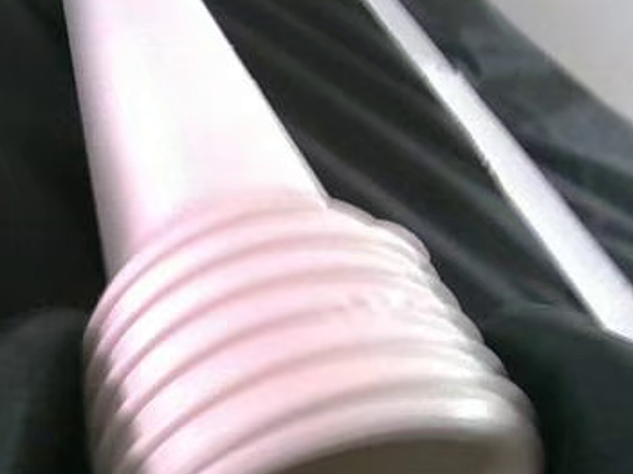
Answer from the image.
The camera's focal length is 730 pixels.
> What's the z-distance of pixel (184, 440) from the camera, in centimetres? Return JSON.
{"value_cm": 6.5}
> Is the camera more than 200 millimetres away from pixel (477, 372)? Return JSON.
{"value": false}
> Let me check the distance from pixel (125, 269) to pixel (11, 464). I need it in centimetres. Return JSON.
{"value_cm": 2.9}
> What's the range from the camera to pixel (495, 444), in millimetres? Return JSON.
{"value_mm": 73}
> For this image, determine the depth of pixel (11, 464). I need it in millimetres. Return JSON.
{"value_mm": 62}
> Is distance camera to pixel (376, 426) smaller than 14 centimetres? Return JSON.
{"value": true}
